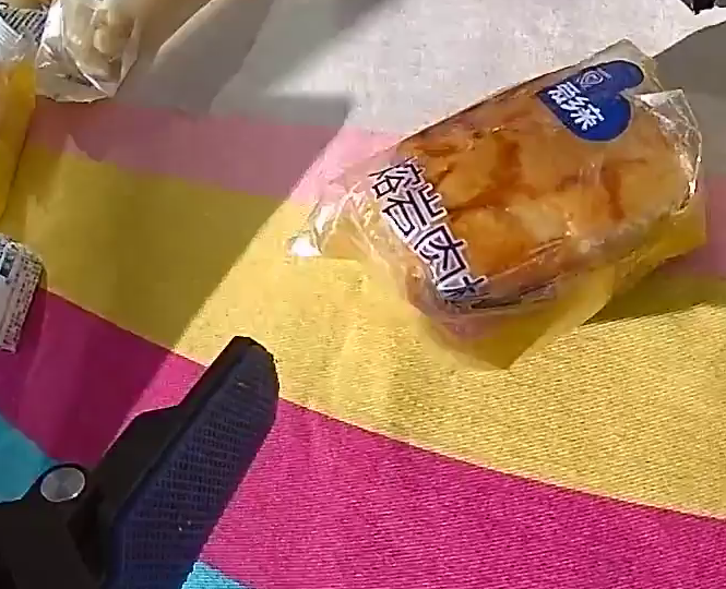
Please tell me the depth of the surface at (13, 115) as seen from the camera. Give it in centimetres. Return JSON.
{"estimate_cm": 23}
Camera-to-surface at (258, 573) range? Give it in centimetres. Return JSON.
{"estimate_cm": 14}
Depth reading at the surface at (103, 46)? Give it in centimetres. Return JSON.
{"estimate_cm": 22}
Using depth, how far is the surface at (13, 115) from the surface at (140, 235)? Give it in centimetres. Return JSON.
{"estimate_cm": 9}
